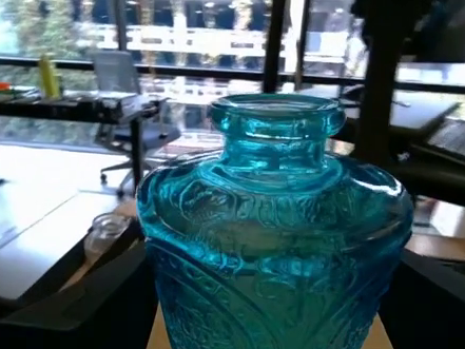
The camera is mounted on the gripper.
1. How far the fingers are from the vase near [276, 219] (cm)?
3.9
